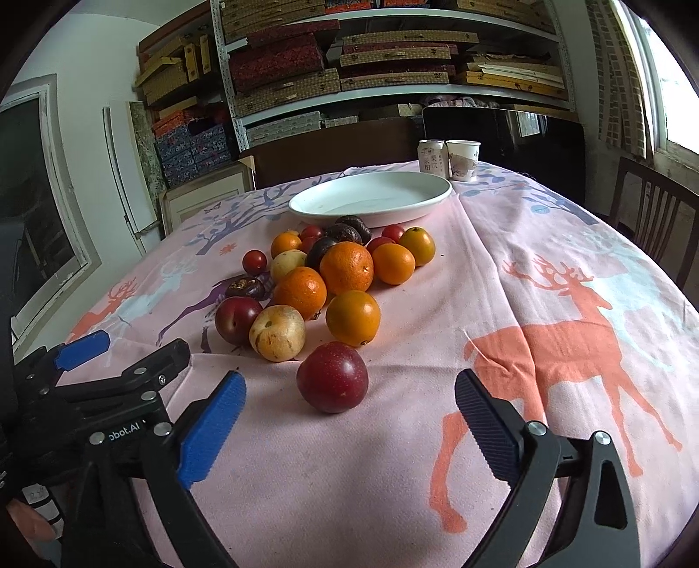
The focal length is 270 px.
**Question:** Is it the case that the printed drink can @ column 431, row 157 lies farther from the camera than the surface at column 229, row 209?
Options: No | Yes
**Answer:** No

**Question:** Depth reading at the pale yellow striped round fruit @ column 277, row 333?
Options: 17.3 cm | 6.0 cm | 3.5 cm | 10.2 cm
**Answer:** 17.3 cm

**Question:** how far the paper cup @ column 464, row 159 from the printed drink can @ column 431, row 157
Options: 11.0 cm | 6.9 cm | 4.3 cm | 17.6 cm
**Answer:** 6.9 cm

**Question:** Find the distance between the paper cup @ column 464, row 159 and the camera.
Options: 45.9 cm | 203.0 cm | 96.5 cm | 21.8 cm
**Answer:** 45.9 cm

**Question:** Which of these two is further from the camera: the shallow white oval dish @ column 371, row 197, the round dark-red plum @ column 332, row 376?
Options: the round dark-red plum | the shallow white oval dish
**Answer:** the shallow white oval dish

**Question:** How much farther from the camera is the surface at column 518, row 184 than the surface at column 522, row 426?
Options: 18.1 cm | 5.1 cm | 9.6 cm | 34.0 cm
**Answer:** 34.0 cm

